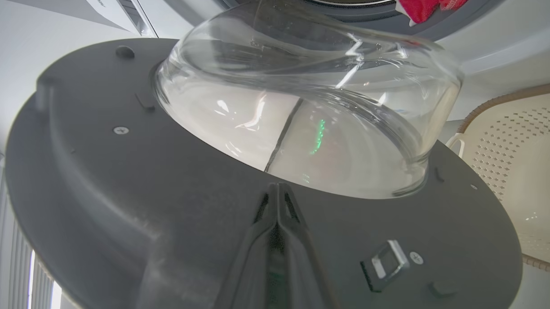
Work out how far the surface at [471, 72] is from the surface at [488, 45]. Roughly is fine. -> Taking depth into account, the surface at [471, 72] and the surface at [488, 45] are 51 millimetres apart.
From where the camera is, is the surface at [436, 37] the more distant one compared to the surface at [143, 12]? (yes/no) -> No
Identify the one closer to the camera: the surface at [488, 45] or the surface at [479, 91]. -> Looking at the surface at [488, 45] and the surface at [479, 91], what sits nearer the lens is the surface at [488, 45].
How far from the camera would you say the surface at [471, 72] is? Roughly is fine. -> The surface at [471, 72] lies at roughly 342 millimetres from the camera.
